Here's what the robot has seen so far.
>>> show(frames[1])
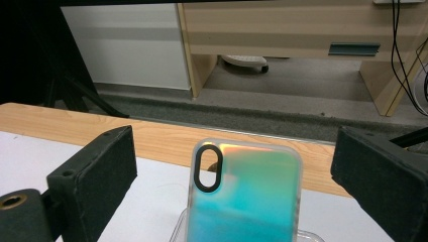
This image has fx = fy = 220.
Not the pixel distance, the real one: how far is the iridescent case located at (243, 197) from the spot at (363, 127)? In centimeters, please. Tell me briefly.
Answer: Best guess: 135cm.
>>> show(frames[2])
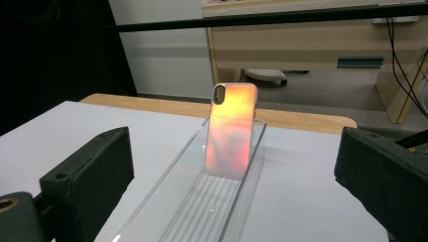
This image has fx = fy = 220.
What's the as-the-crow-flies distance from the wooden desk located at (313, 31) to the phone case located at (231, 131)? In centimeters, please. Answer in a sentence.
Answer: The distance is about 114cm.
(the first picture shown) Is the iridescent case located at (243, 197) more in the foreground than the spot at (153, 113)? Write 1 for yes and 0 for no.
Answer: 1
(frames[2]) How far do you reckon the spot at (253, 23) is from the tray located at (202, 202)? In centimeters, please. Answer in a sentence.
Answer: That's roughly 92cm.
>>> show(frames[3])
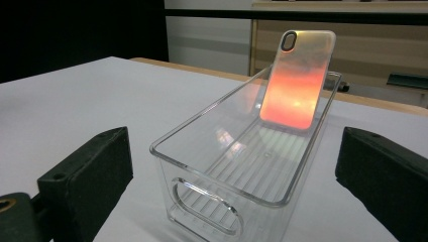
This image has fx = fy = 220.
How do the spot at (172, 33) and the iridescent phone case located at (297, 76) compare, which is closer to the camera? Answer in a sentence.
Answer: The iridescent phone case located at (297, 76) is nearer.
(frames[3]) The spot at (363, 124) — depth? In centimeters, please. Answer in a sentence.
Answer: The spot at (363, 124) sits about 31cm away.
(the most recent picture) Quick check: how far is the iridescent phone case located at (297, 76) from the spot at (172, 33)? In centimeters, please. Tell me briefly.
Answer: roughly 168cm
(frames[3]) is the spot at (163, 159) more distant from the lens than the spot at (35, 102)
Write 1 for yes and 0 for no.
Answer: 0
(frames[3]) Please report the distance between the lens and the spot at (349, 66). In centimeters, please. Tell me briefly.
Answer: Around 124cm.
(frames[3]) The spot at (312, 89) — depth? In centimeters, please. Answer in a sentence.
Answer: Its depth is about 29cm.
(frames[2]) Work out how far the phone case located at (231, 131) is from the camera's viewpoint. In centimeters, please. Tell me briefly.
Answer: Maybe 34cm.
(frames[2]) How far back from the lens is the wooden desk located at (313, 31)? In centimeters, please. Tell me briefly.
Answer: Around 121cm.
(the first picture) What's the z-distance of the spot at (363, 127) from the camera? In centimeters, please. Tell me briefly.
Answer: About 122cm.
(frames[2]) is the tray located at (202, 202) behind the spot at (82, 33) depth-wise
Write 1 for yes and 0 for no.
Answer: 0
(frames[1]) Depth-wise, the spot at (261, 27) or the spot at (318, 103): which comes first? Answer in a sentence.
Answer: The spot at (261, 27) is nearer the lens.
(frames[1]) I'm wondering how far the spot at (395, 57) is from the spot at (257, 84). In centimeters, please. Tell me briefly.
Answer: Roughly 82cm in a straight line.
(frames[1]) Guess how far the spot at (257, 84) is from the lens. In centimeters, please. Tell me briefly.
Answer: Around 165cm.
